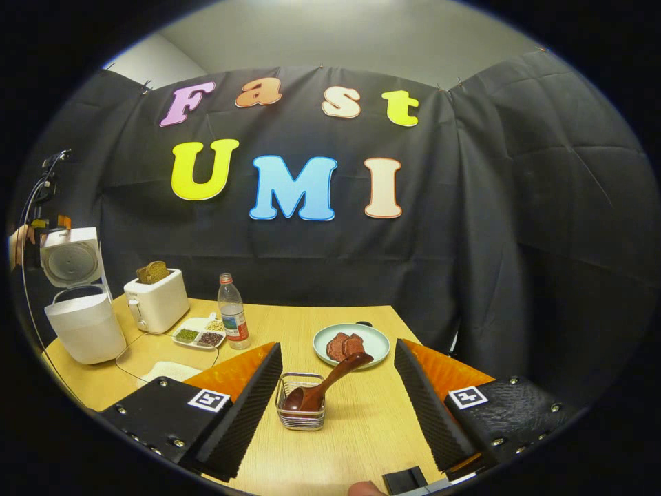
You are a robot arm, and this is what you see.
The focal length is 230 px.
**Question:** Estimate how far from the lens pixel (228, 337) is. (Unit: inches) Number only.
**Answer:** 18.7

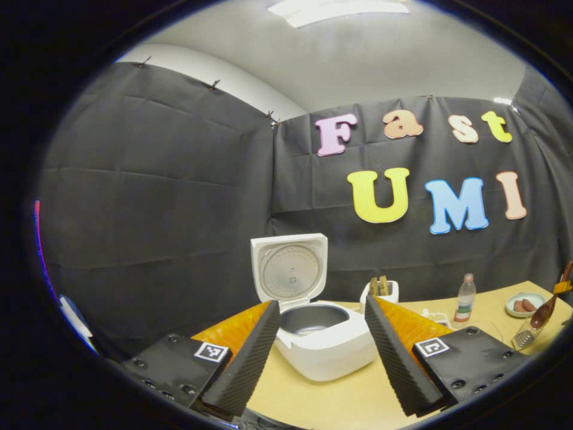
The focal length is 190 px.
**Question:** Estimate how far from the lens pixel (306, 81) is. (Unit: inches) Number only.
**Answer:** 91.3

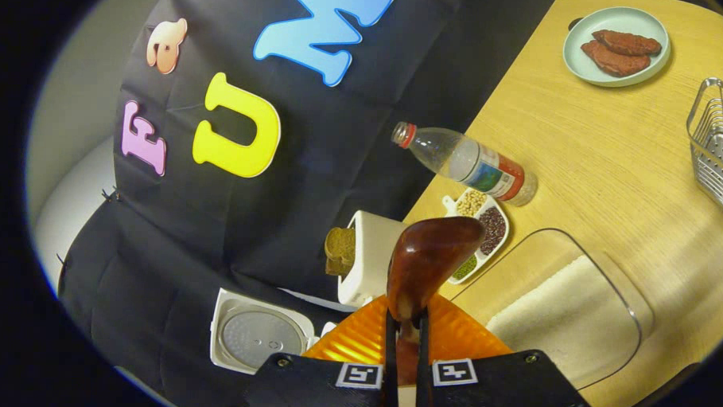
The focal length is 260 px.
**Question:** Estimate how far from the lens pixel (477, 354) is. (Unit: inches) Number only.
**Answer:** 2.9

